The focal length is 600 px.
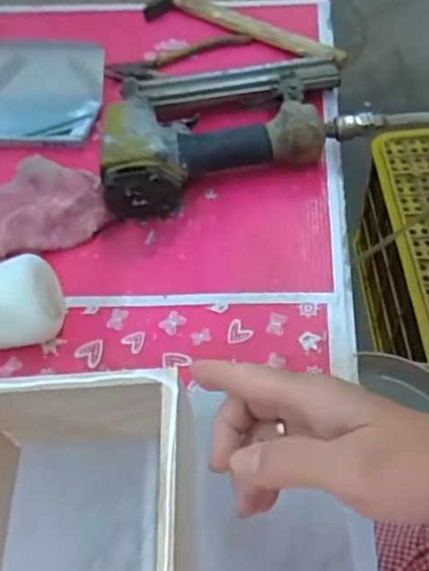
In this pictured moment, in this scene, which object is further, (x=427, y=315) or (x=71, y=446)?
(x=427, y=315)

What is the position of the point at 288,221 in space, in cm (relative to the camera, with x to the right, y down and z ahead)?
(6.5, -5.6, 52.2)

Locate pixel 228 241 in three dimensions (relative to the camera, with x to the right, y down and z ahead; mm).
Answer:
(13, -38, 515)

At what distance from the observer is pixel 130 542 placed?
1.236 ft

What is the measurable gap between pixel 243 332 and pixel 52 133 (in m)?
0.300

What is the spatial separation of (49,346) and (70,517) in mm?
138

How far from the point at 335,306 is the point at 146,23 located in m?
0.437

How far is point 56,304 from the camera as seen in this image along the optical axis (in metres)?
0.466

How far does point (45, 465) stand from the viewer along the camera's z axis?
40.6 cm

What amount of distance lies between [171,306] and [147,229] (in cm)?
8.7

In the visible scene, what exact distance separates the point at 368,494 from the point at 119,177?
0.326 metres

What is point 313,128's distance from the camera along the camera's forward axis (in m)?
0.513

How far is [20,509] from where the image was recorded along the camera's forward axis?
1.308 feet

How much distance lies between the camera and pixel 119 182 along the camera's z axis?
0.491 m

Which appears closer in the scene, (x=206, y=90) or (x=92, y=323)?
(x=92, y=323)

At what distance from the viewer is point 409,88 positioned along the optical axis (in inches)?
63.32

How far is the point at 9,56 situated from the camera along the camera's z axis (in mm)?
637

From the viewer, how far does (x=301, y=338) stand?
1.486 feet

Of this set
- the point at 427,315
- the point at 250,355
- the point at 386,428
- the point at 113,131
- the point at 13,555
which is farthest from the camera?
the point at 427,315

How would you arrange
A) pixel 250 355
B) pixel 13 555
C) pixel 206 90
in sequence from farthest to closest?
1. pixel 206 90
2. pixel 250 355
3. pixel 13 555

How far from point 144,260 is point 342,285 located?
6.52 inches

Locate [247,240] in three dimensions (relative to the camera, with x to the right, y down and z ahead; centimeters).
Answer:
(2.9, -3.9, 51.5)

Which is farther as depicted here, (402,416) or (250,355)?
(250,355)
